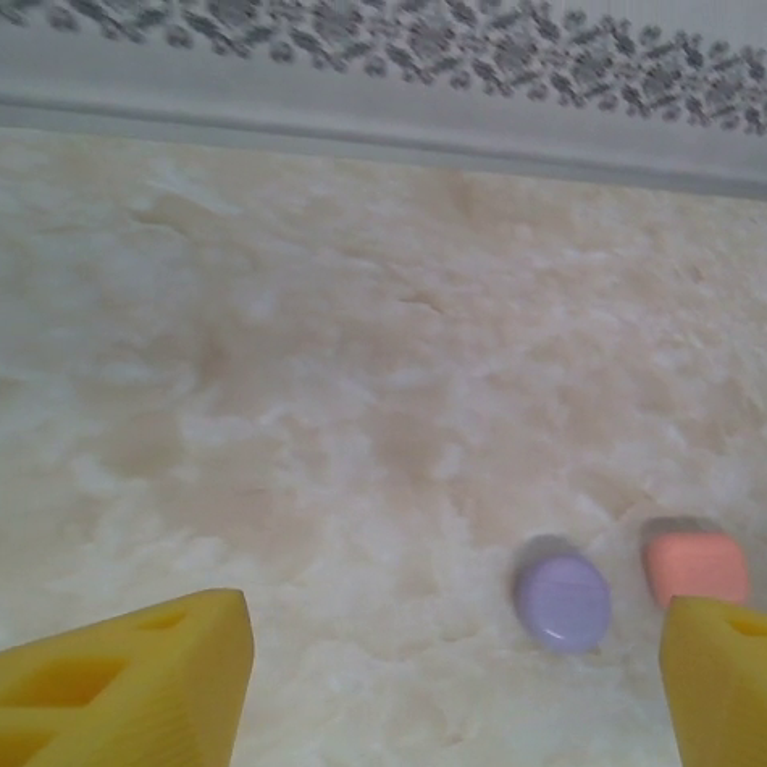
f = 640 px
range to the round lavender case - 12.5 inches
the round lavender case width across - 1.9 inches
